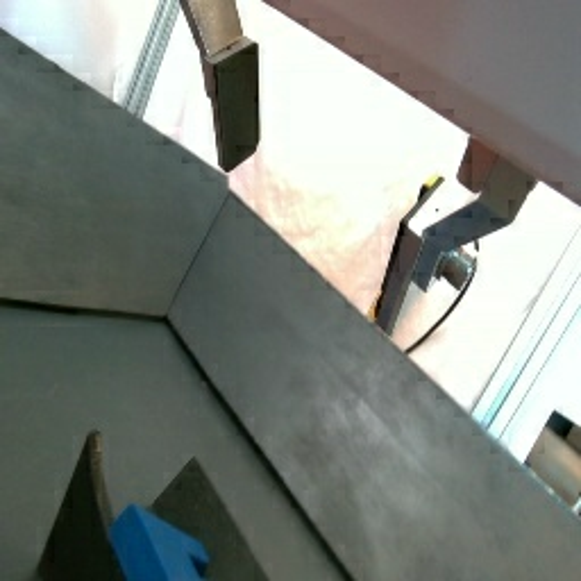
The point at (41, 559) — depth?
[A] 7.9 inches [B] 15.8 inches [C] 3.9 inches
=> A
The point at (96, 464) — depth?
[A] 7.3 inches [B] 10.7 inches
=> A
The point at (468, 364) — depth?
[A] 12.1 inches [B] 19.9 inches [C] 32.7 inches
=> B
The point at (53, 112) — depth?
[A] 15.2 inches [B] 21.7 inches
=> A
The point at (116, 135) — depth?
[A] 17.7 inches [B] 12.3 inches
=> A
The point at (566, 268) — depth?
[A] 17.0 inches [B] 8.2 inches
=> A
